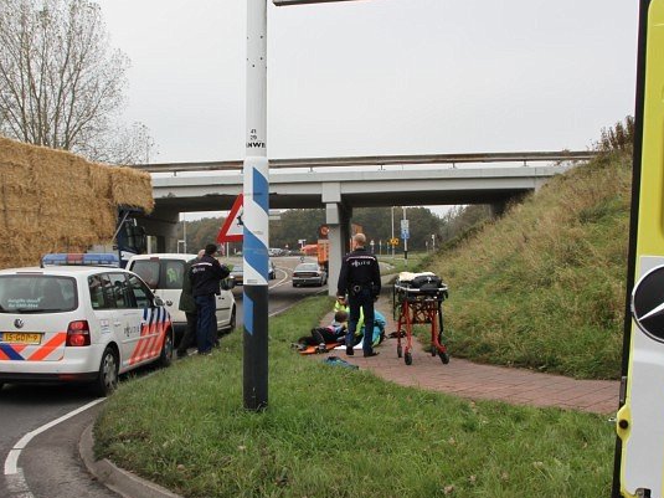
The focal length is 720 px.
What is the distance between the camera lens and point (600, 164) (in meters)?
22.0

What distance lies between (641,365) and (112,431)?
5.05m

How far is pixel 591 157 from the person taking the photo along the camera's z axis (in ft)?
85.9

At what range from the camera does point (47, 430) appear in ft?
24.7

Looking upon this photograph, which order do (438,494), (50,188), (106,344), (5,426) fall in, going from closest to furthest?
(438,494)
(5,426)
(106,344)
(50,188)

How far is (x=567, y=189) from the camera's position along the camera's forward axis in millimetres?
20483

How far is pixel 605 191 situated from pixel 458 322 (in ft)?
22.9

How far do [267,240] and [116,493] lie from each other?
99.4 inches

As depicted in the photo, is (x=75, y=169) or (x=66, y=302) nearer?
(x=66, y=302)

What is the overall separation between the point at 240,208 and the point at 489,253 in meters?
10.1

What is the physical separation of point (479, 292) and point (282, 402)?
8.67 m

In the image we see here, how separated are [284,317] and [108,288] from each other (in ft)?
31.9

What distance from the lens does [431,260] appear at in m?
33.9

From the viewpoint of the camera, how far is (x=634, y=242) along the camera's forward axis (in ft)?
9.05

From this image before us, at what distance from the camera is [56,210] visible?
16.2 m

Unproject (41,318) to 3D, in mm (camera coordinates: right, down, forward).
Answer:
(-3587, 859, 8674)

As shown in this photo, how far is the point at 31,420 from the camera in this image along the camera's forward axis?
8000mm

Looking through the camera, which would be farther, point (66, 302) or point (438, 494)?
point (66, 302)

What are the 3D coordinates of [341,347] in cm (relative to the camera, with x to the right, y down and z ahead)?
(16, 165, 1207)

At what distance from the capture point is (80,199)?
17278mm

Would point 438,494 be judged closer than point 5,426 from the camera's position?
Yes

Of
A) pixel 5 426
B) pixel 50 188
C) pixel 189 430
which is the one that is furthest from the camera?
pixel 50 188

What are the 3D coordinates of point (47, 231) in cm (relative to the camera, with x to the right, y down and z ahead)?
(-638, -39, 1576)
